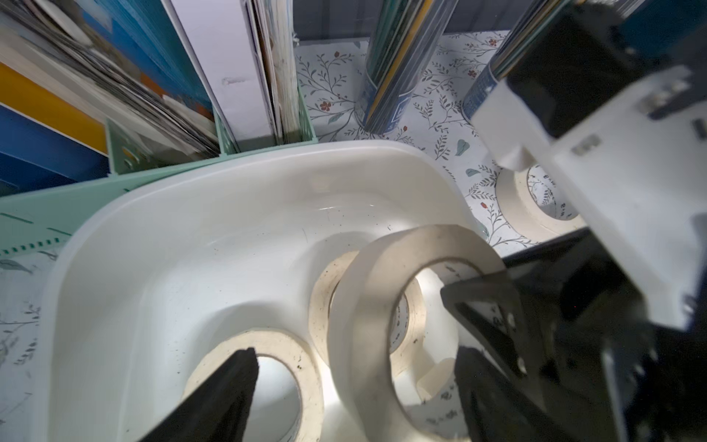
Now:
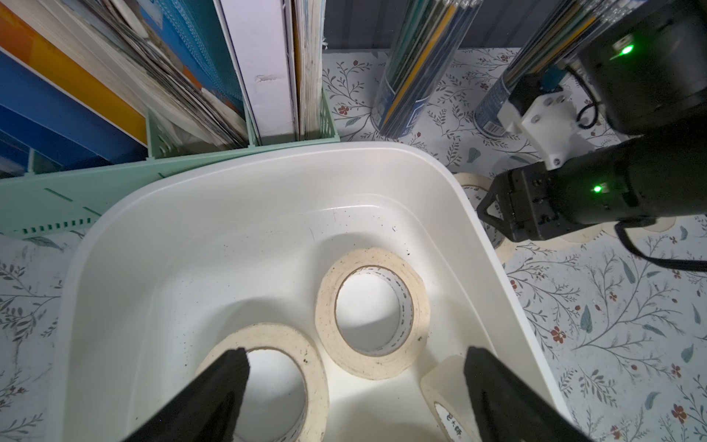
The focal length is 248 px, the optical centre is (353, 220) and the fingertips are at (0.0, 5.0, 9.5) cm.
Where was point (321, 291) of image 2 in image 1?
[314, 295]
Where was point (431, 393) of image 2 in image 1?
[427, 396]
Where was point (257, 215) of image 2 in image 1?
[241, 221]
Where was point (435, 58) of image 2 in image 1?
[418, 47]
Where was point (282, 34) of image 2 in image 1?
[246, 32]
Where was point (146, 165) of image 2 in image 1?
[108, 182]
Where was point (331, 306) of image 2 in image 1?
[325, 310]
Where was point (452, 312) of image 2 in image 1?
[447, 313]
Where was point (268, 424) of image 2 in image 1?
[263, 430]
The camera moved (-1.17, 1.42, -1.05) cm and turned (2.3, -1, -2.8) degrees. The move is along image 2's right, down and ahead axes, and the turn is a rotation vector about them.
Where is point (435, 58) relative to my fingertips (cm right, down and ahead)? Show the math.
Same point in image 1: (418, 47)
Lens distortion: small
Without the rotation = (418, 47) rotated by (-2.3, 1, 2.8) degrees = (429, 64)
Disparity in x = 429 - 435 = -6 px, too small to triangulate
Depth by eye ≈ 25.1 cm
Right of the camera ≈ 8.3 cm
Down from the camera ≈ -15.4 cm
Offset = (right, down, depth) - fingertips = (8.3, -15.4, 25.1) - (0.0, 5.0, 9.5) = (8.3, -20.4, 15.6) cm
Between the fingers? no
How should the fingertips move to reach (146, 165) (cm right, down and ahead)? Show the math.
Same point in image 1: (108, 182)
Lens distortion: small
Without the rotation = (108, 182) rotated by (-2.3, 1, 2.8) degrees = (120, 181)
Disparity in x = 120 - 146 = -26 px
Pixels from centre = 120 - 353 = -233 px
Depth = (focal length · move right - pixels from centre · move ahead) / disparity = (248 · (-1.17) - (-233) · (-1.05)) / (-26) = (-290.16 - 244.65) / (-26) = -534.81 / (-26) = 20.6 cm
Right of the camera ≈ -17.2 cm
Down from the camera ≈ -4.3 cm
Offset = (right, down, depth) - fingertips = (-17.2, -4.3, 20.6) - (0.0, 5.0, 9.5) = (-17.2, -9.3, 11.1) cm
Between the fingers? no
